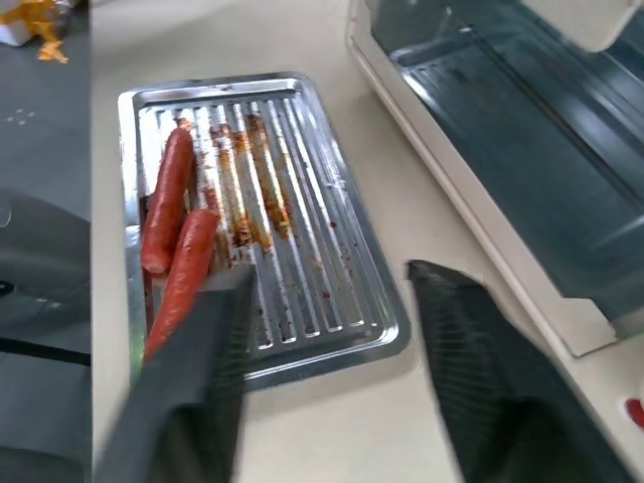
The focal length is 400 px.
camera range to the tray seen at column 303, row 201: 11.4 inches
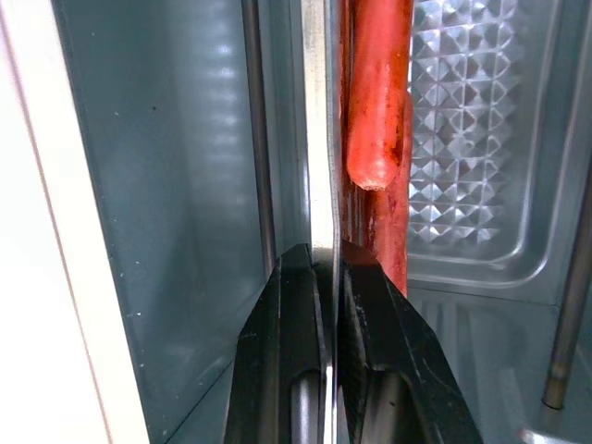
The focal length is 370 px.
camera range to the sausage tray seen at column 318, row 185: 3.0 inches
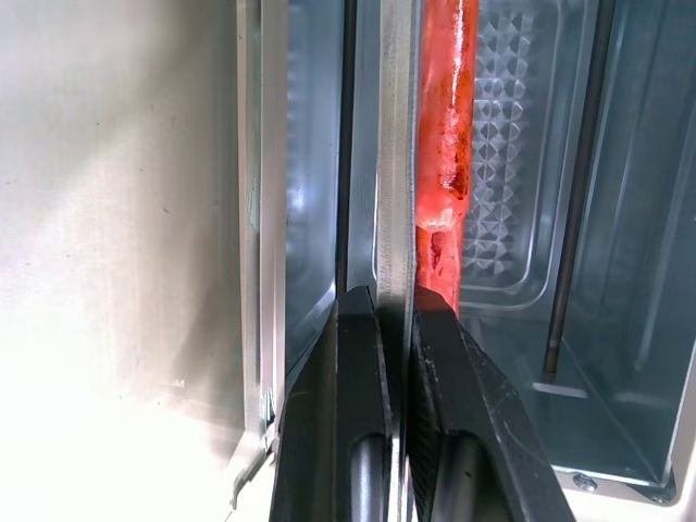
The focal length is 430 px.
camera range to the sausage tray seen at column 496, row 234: 12.9 inches
